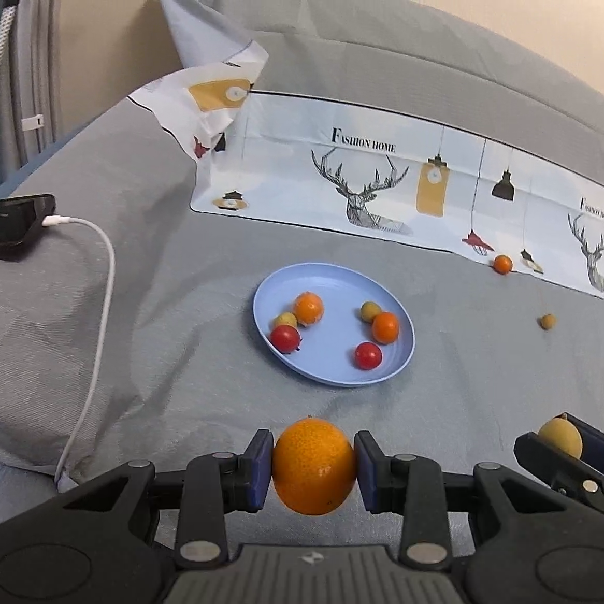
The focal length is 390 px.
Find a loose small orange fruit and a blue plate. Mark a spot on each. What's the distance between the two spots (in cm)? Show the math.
Loose small orange fruit: at (502, 263), depth ~ 64.4 cm
Blue plate: at (322, 280), depth ~ 51.1 cm
Gap across the image ~ 34.2 cm
Depth gap = 64.4 - 51.1 = 13.3 cm
Distance = sqrt(gap across the image**2 + depth gap**2) = sqrt(34.2**2 + 13.3**2) = 36.7 cm
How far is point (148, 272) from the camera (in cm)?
41.4
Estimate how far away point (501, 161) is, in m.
0.68
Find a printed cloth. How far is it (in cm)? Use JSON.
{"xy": [379, 176], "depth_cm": 70.0}
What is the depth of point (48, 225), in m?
0.24
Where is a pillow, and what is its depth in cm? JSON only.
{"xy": [16, 321], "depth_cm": 20.1}
